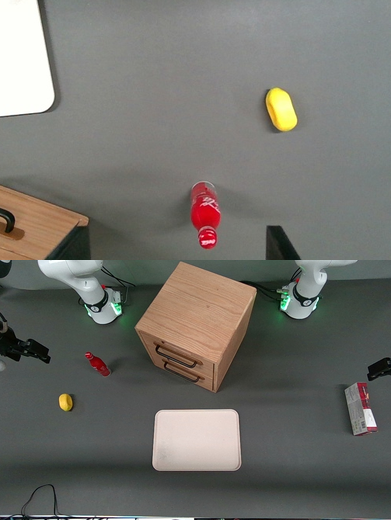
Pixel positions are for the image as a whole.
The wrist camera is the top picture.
**Question:** Does the bottle at (205, 214) surpass 3 cm in width? Format: JSON
**Answer:** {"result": true}

